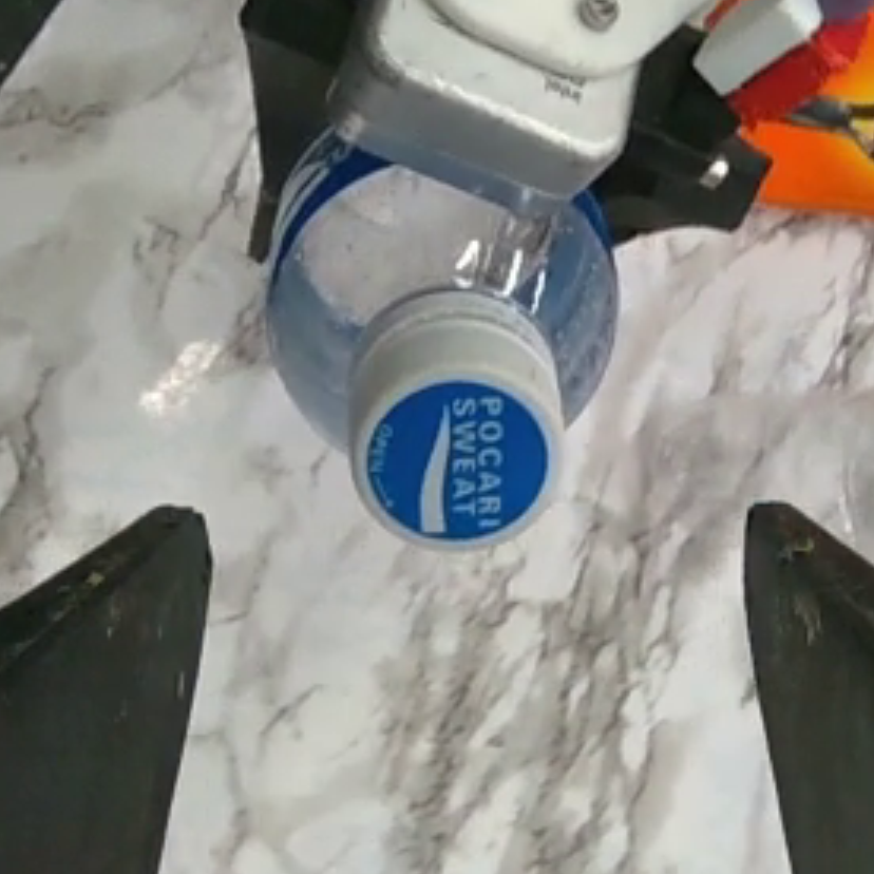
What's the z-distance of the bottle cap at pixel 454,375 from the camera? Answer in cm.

16.2

